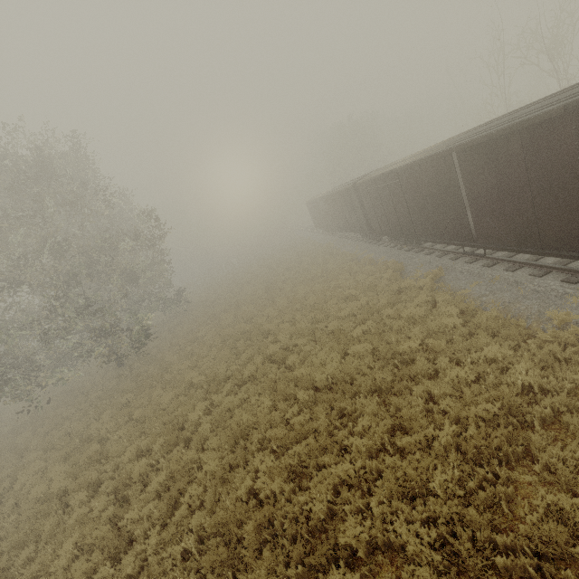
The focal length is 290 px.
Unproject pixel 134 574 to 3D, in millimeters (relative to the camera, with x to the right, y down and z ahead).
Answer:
(-3350, 6143, 6250)

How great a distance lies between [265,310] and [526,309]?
43.2 ft

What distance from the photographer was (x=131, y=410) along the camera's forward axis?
13.1 m

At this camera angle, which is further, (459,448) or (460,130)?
(460,130)

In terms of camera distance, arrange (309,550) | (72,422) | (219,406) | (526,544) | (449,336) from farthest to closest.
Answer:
(72,422), (219,406), (449,336), (309,550), (526,544)

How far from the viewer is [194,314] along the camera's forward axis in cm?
2697

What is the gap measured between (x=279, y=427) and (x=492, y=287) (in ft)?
28.5

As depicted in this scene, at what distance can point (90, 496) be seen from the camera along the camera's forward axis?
9344 mm

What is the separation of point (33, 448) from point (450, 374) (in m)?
19.2

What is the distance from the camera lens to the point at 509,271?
10367mm

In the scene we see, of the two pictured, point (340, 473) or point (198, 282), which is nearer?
point (340, 473)

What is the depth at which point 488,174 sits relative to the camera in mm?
8805

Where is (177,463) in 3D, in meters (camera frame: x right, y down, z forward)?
(-3.32, 5.17, 8.60)

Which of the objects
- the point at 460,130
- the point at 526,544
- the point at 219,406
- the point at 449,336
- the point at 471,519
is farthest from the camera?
the point at 460,130

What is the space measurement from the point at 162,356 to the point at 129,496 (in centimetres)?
1119

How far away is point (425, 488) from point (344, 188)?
769 inches

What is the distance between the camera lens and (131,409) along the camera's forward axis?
516 inches

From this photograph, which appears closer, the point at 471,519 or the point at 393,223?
the point at 471,519

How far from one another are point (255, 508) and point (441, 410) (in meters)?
4.87

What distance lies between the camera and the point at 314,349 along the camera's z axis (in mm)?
11516

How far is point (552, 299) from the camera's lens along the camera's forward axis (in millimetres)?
8305

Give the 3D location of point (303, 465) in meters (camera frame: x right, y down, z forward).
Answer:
(0.35, 4.41, 7.26)
